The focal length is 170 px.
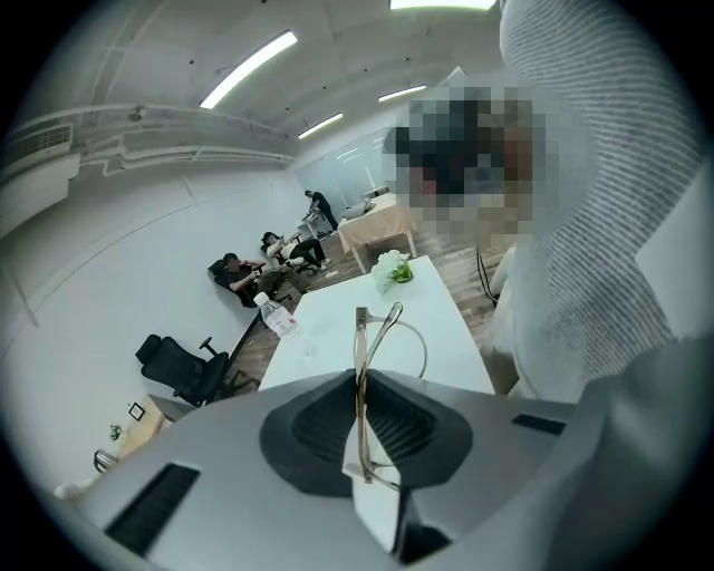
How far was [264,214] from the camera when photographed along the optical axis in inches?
129.60

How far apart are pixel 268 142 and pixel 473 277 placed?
534.9cm

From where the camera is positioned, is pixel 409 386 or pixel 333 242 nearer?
pixel 409 386

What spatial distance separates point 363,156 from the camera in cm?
400.0

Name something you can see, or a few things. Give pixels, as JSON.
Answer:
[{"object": "glasses", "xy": [359, 340]}]

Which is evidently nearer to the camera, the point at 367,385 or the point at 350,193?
the point at 367,385

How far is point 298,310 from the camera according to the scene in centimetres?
71.7

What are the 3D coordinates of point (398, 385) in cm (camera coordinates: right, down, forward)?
(2.2, 5.4, 8.2)

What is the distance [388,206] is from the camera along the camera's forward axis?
169.0 cm

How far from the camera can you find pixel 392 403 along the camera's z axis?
0.255 feet

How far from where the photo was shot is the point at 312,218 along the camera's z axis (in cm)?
455.1

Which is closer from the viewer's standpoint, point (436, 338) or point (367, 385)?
point (367, 385)

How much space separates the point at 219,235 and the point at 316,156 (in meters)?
3.649

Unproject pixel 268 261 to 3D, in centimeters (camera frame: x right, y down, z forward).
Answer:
(-180.9, -50.5, 312.7)

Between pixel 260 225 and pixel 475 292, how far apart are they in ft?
12.424

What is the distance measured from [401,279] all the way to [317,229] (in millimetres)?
4849

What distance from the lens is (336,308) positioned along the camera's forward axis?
0.619 meters

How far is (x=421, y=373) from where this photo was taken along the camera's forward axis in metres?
0.313
